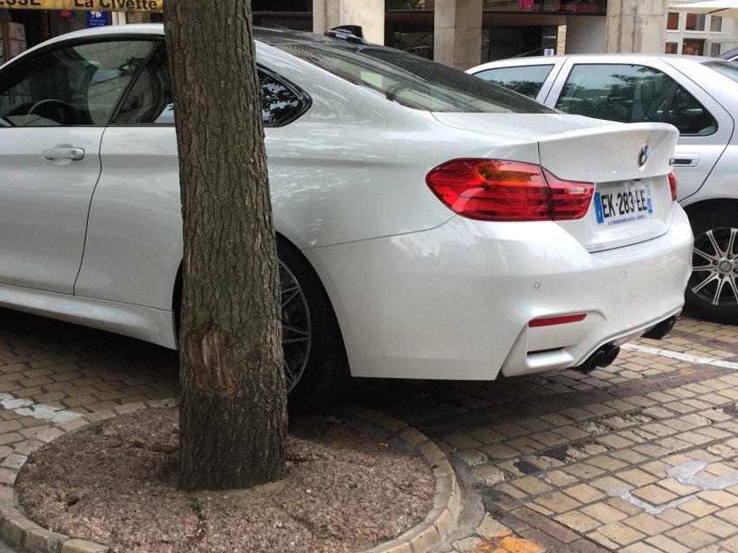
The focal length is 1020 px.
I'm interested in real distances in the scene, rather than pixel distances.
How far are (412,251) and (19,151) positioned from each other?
2263 mm

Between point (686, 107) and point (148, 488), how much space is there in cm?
458

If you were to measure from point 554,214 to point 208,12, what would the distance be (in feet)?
4.80

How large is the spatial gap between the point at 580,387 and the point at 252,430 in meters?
2.22

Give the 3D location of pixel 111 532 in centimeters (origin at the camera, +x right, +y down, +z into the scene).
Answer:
(-82, 81, 318)

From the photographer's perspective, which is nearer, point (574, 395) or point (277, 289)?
point (277, 289)

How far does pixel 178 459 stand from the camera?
139 inches

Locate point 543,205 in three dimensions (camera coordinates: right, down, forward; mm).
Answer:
(637, -260, 3779)

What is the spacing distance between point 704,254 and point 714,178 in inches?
19.3

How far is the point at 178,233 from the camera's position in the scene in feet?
13.9

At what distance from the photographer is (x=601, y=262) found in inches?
154

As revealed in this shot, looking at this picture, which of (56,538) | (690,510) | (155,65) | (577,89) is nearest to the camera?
(56,538)

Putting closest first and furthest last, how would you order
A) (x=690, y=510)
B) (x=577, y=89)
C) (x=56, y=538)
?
(x=56, y=538)
(x=690, y=510)
(x=577, y=89)

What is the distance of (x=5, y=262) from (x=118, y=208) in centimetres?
94

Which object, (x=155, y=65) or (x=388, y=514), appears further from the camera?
(x=155, y=65)

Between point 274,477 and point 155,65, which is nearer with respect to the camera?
point 274,477

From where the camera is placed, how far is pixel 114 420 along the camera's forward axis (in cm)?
420

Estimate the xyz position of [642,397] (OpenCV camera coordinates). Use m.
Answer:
(1.33, 0.59, 5.01)

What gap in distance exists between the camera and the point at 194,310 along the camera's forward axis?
11.1 ft

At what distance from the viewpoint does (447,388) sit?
5.02 metres

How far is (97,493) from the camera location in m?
3.45

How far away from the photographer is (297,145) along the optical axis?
412 cm

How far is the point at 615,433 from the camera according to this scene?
4.47 metres
